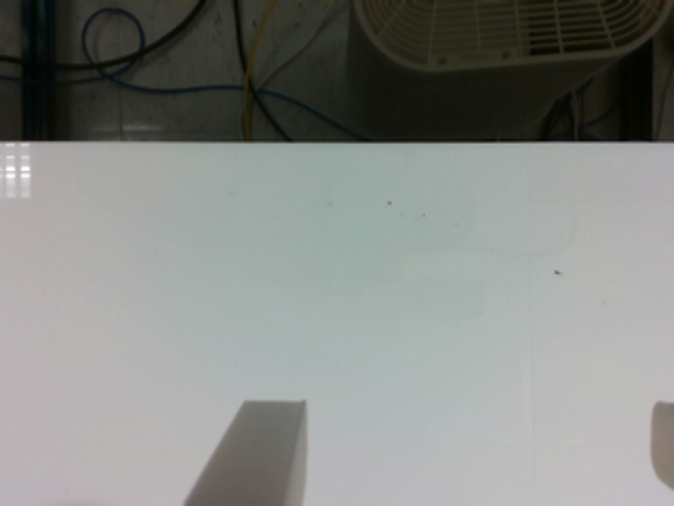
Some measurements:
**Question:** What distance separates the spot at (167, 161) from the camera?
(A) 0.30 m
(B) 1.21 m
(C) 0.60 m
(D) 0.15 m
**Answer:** A

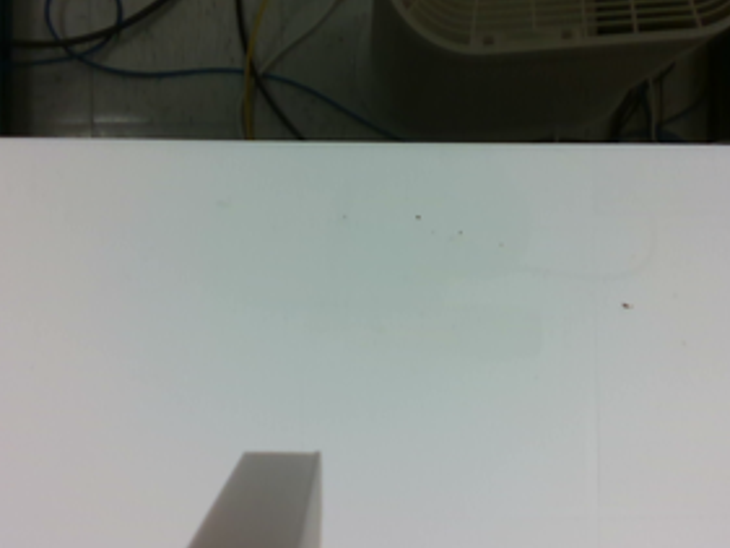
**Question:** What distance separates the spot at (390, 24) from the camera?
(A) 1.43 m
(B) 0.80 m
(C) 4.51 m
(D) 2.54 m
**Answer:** B

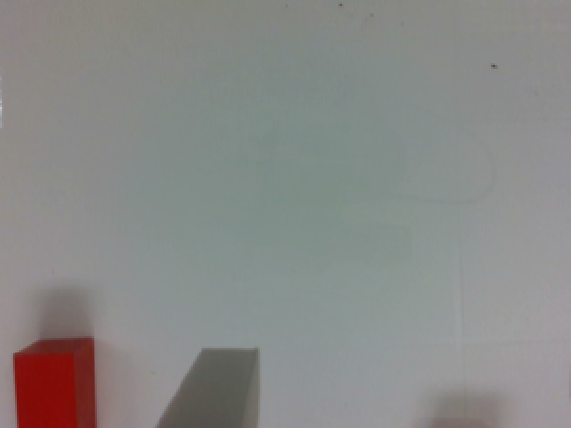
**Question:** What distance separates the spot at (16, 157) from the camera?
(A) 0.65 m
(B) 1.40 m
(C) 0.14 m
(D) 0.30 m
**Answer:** D

